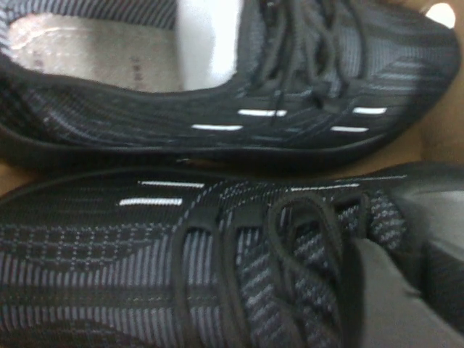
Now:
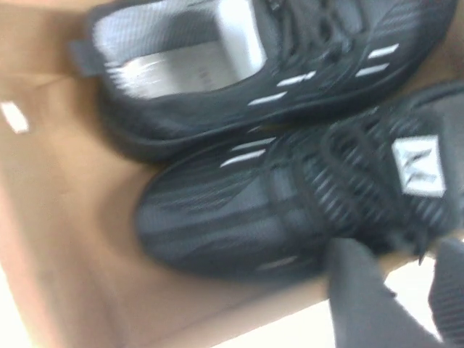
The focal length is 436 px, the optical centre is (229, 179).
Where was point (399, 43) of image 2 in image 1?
[387, 106]
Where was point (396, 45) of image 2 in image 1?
[384, 108]
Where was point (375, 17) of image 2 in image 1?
[375, 64]
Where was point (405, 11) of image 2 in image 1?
[403, 72]
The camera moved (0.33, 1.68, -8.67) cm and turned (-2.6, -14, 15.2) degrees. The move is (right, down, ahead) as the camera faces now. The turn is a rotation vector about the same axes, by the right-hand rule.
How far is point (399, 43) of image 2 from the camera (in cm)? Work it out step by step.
In image 1: (387, 106)
Lens distortion: small
Without the rotation = (387, 106) rotated by (2.6, 14, -15.2) degrees = (491, 15)
Shift in x = 491 - 399 = 92 px
Pixels from centre = 491 - 229 = 262 px
Depth = (focal length × move right - pixels from centre × move ahead) / shift = (436 × 0.33 - 262 × (-8.67)) / 92 = (143.88 - (-2271.54)) / 92 = 2415.42 / 92 = 26.3 cm
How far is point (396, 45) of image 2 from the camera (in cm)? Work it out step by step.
In image 1: (384, 108)
Lens distortion: small
Without the rotation = (384, 108) rotated by (2.6, 14, -15.2) degrees = (488, 19)
Shift in x = 488 - 396 = 92 px
Pixels from centre = 488 - 229 = 259 px
Depth = (focal length × move right - pixels from centre × move ahead) / shift = (436 × 0.33 - 259 × (-8.67)) / 92 = (143.88 - (-2245.53)) / 92 = 2389.41 / 92 = 26.0 cm
